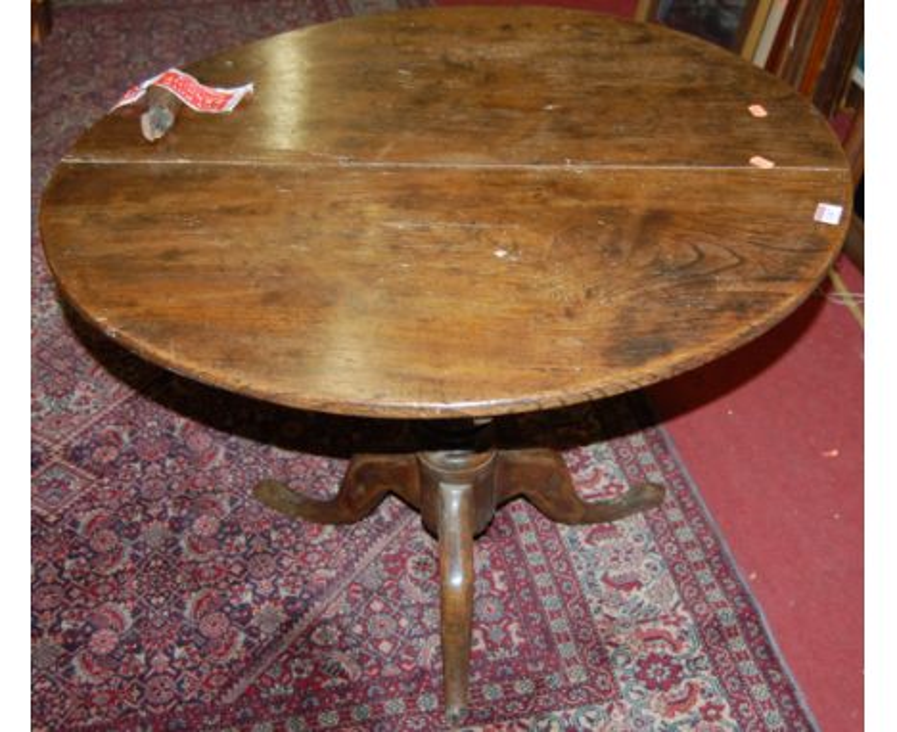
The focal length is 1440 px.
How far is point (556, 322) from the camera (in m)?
1.56
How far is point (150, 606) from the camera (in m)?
2.08
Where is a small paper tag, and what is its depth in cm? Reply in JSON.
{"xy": [190, 92], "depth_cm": 190.0}
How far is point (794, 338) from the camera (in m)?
2.51
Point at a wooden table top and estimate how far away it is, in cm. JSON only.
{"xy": [455, 215], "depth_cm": 169.7}
